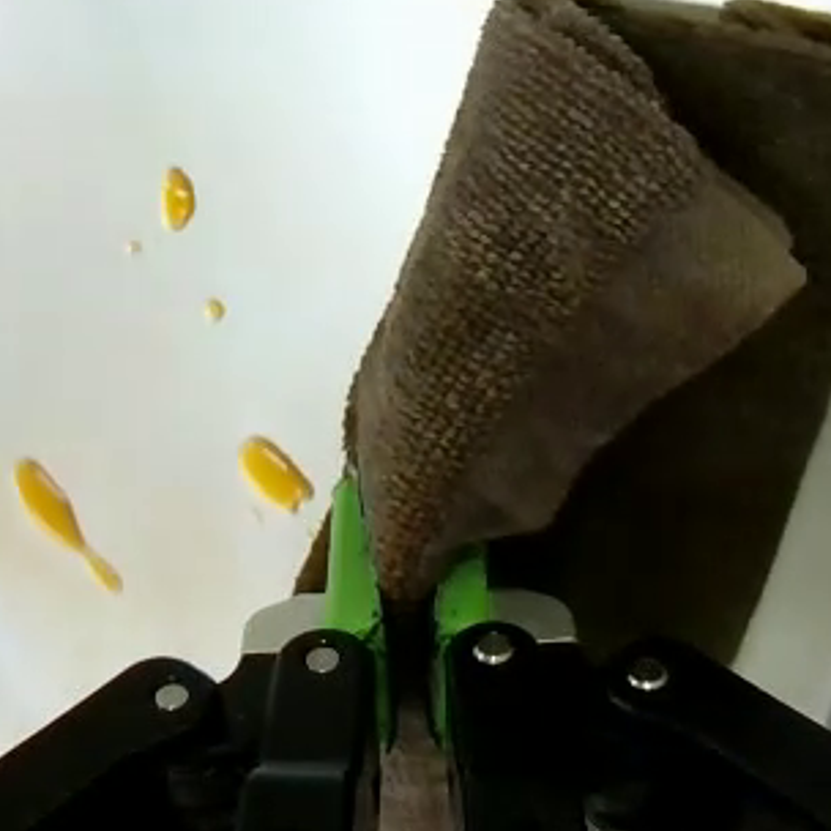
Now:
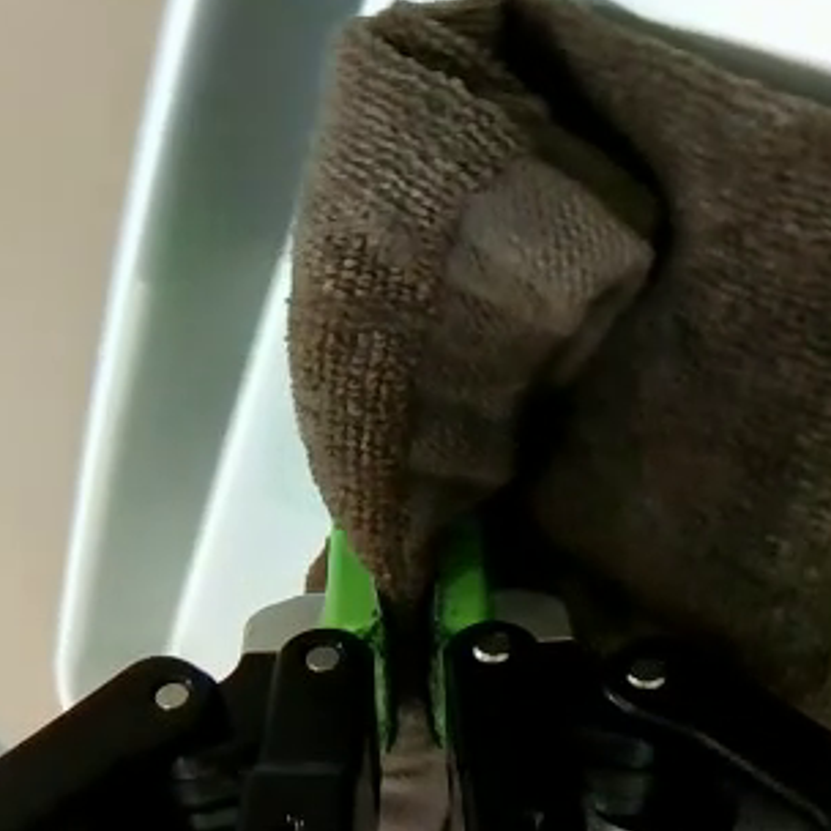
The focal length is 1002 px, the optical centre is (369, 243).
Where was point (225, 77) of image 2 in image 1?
out of view
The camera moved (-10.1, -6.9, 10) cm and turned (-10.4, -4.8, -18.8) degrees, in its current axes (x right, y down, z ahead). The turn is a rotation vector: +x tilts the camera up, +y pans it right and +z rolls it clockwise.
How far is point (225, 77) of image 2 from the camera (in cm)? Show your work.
Same point in image 1: out of view, so can't triangulate
Estimated depth ≈ 14.7 cm
